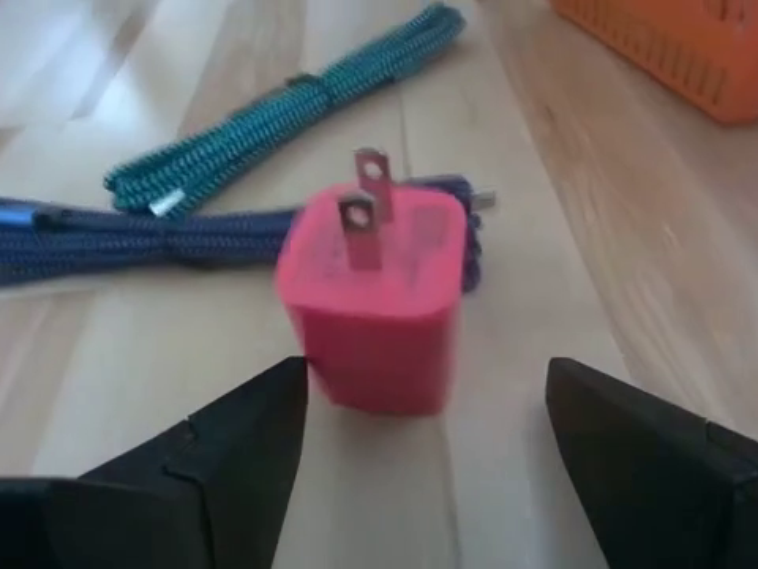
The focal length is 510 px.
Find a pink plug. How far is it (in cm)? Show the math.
Position in the image: (370, 267)
Endpoints: (278, 271), (461, 290)
Apparent size = √((461 - 278)² + (290 - 271)²) = 184 px
Real size ≈ 3.4 cm
Distance from the camera = focal length · real size / apparent size = 510 · 3.4 / 184 = 9.4 cm
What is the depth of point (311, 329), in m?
0.095
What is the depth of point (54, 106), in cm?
22.9
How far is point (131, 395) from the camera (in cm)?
12.6
